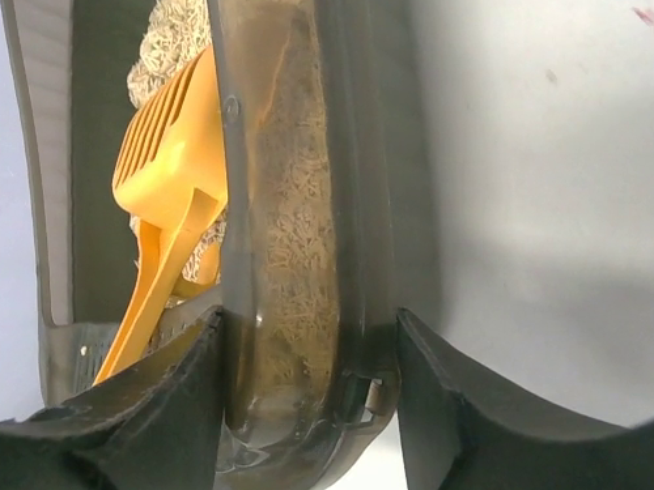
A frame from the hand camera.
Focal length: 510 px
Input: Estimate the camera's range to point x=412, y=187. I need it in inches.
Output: around 7.6 inches
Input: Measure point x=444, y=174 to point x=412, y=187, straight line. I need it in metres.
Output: around 0.013 metres
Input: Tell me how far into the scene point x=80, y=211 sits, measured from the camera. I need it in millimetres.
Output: around 314 millimetres
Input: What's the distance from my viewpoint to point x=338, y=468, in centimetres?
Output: around 13.2 centimetres
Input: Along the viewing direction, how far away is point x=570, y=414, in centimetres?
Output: around 7.7 centimetres
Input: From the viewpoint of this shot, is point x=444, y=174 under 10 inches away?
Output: yes
